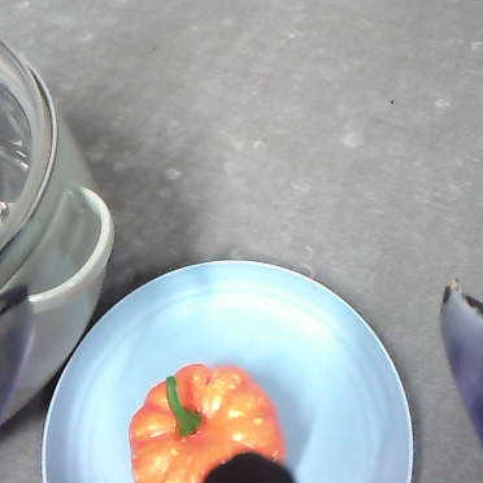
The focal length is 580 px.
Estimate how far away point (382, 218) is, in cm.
42.2
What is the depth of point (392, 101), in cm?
49.1
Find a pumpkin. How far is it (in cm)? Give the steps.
Pixel: (204, 431)
Edge pixels: (132, 462), (267, 397)
Apparent size = √((267 − 132)² + (462 − 397)²) = 150 px
Physical size ≈ 7.3 cm
Distance = focal length × physical size / apparent size = 580 × 7.3 / 150 = 28.2 cm
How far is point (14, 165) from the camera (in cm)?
39.4
